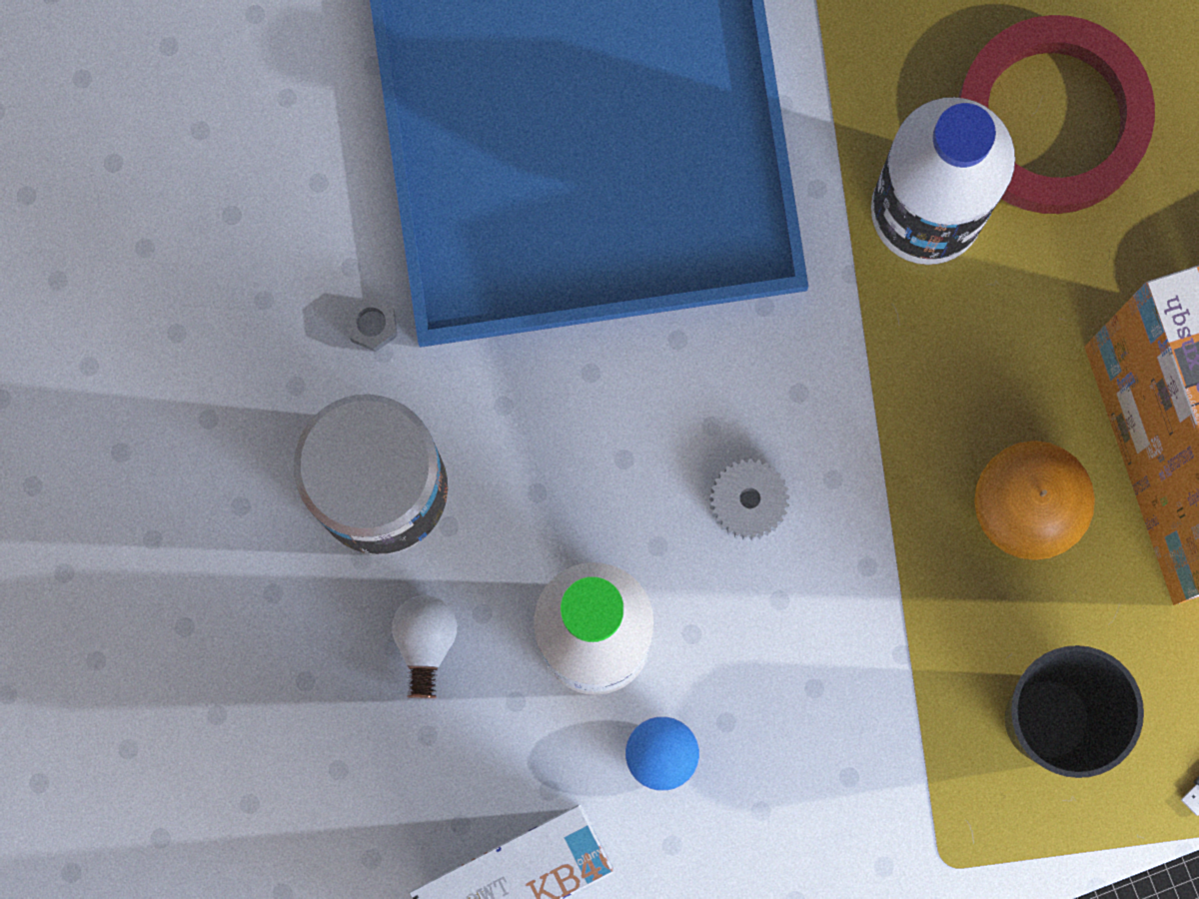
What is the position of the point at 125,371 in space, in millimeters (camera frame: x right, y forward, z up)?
(-261, 1700, 43)

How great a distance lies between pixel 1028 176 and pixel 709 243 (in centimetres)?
17.8

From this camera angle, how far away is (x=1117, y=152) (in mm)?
1687

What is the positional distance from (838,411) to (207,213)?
0.366 metres

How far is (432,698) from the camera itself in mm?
1662

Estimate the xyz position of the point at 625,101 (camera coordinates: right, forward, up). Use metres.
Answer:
(0.015, 1.714, 0.194)

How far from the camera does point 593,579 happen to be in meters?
1.452

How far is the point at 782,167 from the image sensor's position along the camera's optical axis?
1.696m

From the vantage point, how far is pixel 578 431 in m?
1.694

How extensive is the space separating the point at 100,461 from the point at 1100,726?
561mm

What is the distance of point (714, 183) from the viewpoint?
1708mm

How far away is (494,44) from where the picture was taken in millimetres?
1719

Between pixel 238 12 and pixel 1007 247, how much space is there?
0.448 metres

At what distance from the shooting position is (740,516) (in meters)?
1.670
